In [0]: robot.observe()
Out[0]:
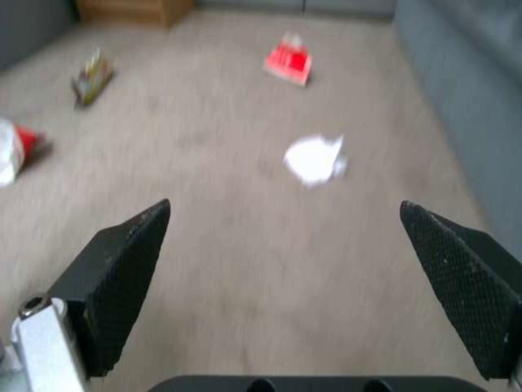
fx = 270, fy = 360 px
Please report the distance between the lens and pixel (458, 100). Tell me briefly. It's roughly 512 millimetres from the lens.
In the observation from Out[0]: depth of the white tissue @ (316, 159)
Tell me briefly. Approximately 553 millimetres.
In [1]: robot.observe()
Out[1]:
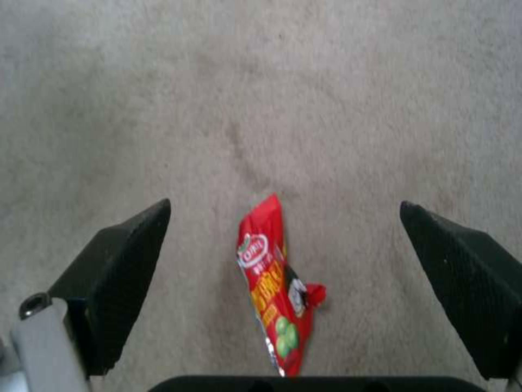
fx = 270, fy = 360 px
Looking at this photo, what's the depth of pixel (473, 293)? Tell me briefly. It's roughly 87 millimetres from the lens.
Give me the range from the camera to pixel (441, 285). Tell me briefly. About 100 millimetres from the camera.
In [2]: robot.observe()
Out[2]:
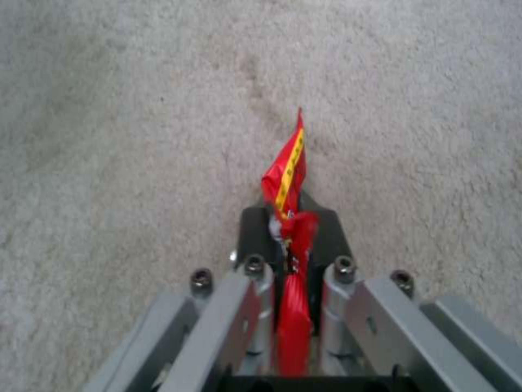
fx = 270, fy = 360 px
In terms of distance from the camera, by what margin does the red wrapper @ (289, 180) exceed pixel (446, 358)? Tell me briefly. The red wrapper @ (289, 180) is farther by 68 millimetres.
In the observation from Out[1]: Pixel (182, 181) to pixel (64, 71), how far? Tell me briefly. About 133 millimetres.
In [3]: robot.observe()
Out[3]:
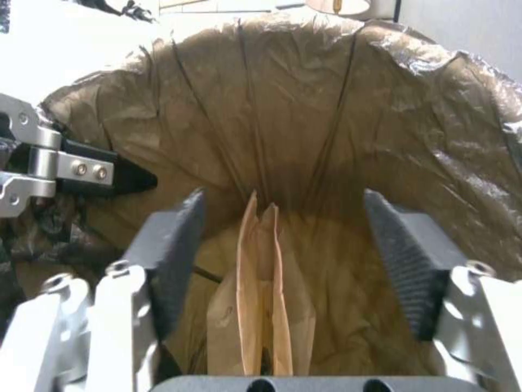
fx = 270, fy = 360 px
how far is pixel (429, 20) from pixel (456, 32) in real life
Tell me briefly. approx 120 millimetres
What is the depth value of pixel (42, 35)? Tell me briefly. The camera is 574 millimetres from pixel (42, 35).
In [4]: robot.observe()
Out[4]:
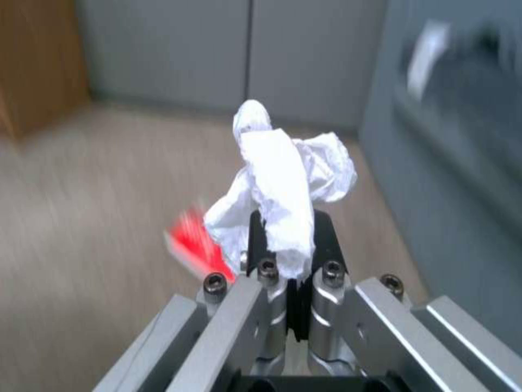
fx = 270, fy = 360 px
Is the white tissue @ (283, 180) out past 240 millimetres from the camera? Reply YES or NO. NO
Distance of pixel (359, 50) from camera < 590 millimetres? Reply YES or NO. NO
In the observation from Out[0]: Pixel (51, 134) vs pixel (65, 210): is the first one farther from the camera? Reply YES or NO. YES
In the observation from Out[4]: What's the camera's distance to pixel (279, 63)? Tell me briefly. Looks like 831 millimetres.
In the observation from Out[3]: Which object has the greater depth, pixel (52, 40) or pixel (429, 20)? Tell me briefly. Pixel (429, 20) is more distant.
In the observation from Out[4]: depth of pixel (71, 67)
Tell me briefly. Around 760 millimetres.
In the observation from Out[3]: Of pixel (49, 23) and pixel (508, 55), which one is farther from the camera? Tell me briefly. That would be pixel (508, 55).
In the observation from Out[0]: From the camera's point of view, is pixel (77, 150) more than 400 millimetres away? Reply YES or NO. YES
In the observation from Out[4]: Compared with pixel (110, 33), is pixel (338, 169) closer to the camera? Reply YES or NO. YES
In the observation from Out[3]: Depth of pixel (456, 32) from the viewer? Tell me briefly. I'd say 1133 millimetres.
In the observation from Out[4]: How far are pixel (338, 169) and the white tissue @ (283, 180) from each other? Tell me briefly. 40 millimetres or so.
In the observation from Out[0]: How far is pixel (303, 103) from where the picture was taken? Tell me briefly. Depth: 708 millimetres.
